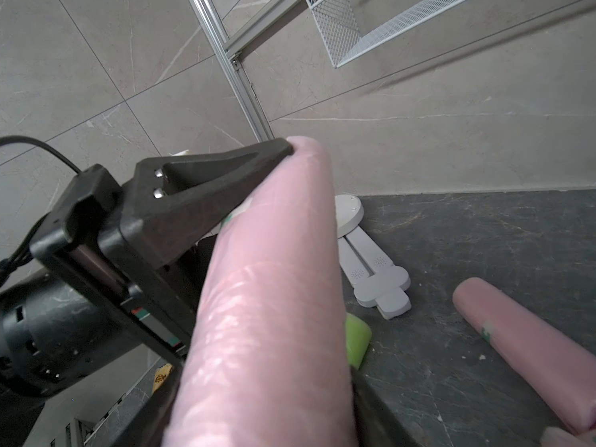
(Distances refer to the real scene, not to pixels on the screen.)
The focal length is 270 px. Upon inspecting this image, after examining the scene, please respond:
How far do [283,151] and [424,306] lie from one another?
33.7 centimetres

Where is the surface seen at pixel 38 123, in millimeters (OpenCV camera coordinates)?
(-470, -169, 430)

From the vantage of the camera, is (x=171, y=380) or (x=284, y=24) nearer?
(x=171, y=380)

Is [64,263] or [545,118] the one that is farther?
[545,118]

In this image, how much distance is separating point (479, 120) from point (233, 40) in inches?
21.36

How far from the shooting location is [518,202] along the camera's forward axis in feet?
1.491

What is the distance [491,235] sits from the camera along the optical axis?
42.6 cm

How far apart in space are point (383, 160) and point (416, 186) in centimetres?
8.6

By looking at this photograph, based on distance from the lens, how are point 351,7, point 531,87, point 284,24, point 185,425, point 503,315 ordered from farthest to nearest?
point 284,24, point 351,7, point 531,87, point 503,315, point 185,425

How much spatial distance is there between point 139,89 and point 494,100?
0.660 m

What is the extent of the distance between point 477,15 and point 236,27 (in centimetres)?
49.0

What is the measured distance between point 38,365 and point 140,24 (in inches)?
26.98

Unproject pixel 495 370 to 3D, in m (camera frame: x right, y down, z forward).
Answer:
(0.195, 0.138, 0.295)

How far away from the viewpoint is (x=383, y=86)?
528 millimetres

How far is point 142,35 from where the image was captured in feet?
1.795

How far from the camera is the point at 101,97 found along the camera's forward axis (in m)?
0.499

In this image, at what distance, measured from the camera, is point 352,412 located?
7.3 cm

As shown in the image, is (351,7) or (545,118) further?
(351,7)

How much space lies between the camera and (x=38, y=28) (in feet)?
1.391

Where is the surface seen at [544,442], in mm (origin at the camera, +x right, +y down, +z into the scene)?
(182, 152, 224)

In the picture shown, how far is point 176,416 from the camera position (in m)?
0.063

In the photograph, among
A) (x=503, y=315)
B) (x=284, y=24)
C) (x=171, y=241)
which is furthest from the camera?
(x=284, y=24)

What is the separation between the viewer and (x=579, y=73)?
0.386 meters
